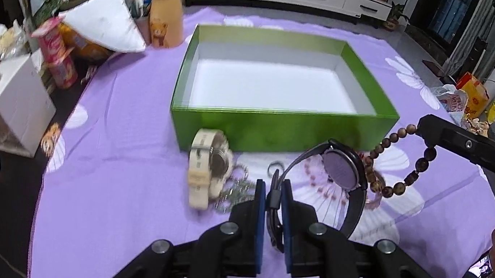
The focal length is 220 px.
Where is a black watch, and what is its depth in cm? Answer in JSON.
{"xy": [340, 167], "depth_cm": 13.1}
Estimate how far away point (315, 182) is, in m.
0.262
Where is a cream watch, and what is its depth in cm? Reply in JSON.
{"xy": [209, 165], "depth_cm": 19.0}
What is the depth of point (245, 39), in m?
0.362
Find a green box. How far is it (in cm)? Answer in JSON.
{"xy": [282, 120], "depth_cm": 23.2}
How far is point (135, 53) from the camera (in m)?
0.363
